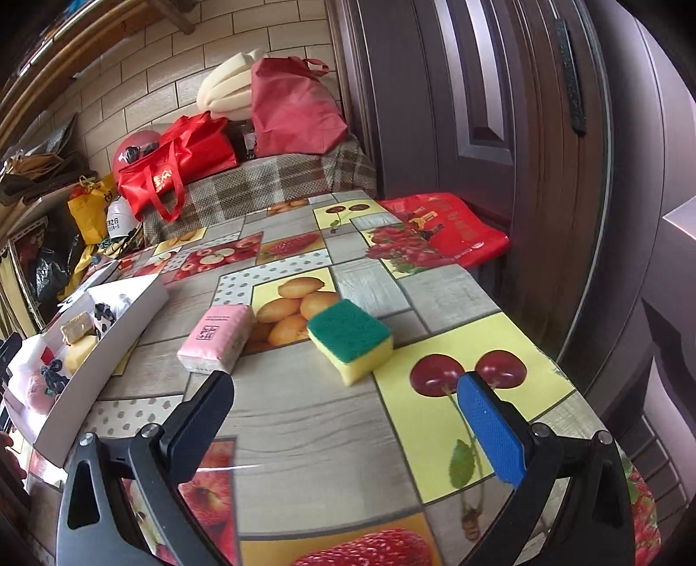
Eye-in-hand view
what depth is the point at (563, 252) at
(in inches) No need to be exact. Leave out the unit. 9
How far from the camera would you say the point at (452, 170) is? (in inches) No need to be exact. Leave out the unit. 25
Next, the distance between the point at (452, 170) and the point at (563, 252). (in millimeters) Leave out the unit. 499
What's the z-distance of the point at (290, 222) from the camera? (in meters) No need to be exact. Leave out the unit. 0.50
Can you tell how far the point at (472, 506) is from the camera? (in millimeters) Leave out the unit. 96
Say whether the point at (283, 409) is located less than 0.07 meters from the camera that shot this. No
